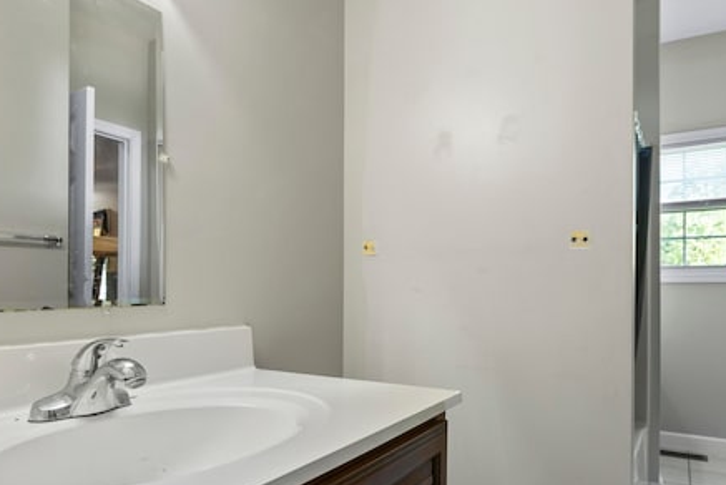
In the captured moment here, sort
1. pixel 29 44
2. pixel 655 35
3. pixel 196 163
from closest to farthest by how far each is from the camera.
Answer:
pixel 29 44
pixel 196 163
pixel 655 35

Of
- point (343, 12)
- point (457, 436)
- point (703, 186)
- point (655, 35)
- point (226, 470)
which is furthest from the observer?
point (703, 186)

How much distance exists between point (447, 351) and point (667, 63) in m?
3.00

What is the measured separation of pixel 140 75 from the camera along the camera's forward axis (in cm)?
120

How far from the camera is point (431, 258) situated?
5.34 ft

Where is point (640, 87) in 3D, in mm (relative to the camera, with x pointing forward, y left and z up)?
(2464, -1267, 701)

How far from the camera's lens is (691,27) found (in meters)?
3.35

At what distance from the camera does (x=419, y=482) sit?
897mm

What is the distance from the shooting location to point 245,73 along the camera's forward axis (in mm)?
1449

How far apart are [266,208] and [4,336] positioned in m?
0.70

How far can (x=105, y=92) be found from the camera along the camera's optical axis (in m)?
1.13

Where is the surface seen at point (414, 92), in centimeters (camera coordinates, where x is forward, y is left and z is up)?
(169, -16, 46)

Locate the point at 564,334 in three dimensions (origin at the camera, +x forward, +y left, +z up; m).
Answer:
(1.41, -0.55, -0.25)

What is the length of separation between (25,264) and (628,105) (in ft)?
4.59

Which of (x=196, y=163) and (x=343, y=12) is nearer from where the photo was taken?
(x=196, y=163)

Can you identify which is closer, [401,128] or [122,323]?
[122,323]

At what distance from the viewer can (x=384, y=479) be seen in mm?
784

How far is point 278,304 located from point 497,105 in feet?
2.77

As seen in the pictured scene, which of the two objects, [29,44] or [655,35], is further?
[655,35]

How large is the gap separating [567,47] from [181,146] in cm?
103

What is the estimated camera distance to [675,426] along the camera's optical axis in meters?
3.29

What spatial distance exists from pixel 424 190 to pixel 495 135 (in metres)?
0.26

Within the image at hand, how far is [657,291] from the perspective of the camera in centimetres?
268
